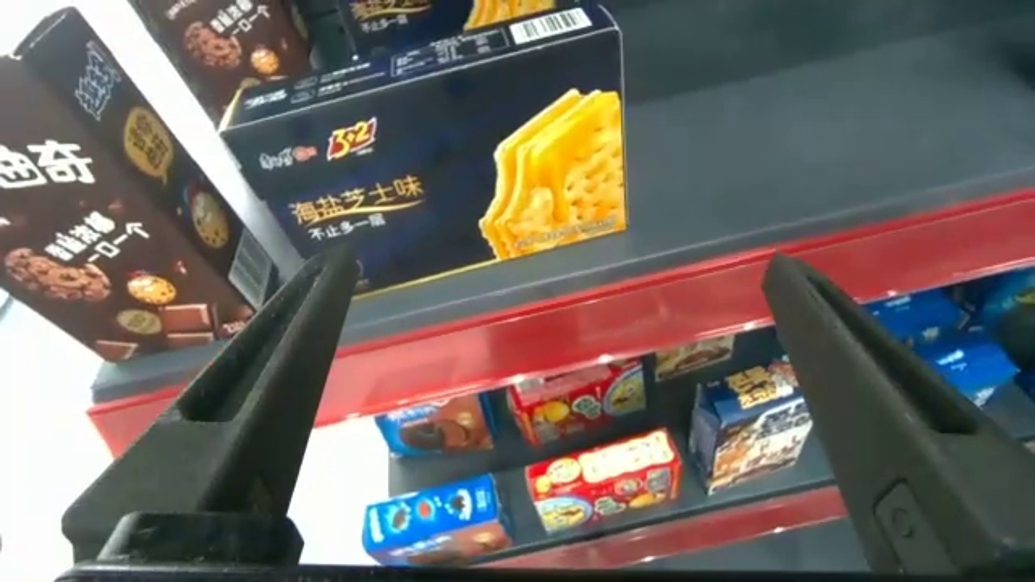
the cracker box @ (432, 154) estimated length: 0.15 meters
estimated 3D distance, the red shelf lip @ (676, 306) to the cracker box @ (432, 154): 0.13 meters
the red shelf lip @ (676, 306) depth value: 0.25 meters
width of the cracker box @ (432, 154) in scene: 0.10 meters
